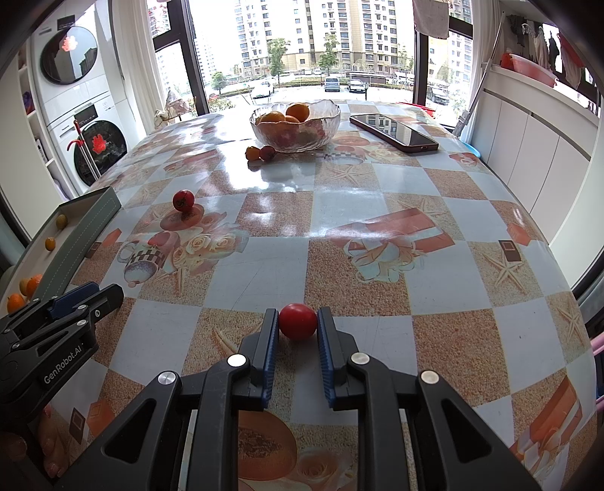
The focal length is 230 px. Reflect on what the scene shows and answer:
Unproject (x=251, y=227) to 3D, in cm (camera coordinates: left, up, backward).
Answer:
(3.7, 2.5, -18.9)

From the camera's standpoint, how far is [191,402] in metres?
0.061

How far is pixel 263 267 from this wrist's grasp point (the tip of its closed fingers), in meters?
0.049

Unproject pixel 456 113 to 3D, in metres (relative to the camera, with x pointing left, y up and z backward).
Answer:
(-1.324, 1.198, -1.298)

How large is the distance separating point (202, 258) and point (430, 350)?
0.171 m

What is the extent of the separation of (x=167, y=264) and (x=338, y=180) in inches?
7.09

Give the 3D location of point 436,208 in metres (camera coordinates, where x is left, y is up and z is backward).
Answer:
(-0.131, 0.046, -0.186)

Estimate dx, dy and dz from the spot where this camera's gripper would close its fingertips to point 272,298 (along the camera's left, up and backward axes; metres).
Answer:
(0.016, 0.011, -0.014)

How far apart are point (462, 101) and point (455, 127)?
309 millimetres

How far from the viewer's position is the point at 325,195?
0.209 metres

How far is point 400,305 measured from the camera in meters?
0.130

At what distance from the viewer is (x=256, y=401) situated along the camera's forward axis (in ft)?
0.205

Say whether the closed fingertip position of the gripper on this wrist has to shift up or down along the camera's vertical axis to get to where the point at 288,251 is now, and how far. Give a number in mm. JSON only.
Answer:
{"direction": "up", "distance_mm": 41}

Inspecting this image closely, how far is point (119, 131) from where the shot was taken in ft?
3.680

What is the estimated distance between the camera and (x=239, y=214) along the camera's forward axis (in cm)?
20.4

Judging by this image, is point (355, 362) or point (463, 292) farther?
point (463, 292)

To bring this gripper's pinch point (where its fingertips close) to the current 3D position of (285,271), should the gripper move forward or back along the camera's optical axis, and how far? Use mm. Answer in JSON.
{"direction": "forward", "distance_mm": 27}

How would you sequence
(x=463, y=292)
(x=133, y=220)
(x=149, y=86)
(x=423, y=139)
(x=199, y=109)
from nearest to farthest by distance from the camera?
1. (x=463, y=292)
2. (x=133, y=220)
3. (x=423, y=139)
4. (x=149, y=86)
5. (x=199, y=109)

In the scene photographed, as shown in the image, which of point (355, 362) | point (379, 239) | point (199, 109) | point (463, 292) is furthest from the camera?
point (199, 109)

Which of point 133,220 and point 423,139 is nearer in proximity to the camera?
point 133,220

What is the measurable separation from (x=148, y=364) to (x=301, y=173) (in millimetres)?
226

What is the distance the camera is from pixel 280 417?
96mm

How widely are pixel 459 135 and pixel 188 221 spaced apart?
6.129 feet

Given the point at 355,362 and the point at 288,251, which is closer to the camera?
the point at 355,362

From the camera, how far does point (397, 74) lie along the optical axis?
1643mm

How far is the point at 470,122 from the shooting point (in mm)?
1193

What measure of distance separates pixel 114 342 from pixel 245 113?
0.549m
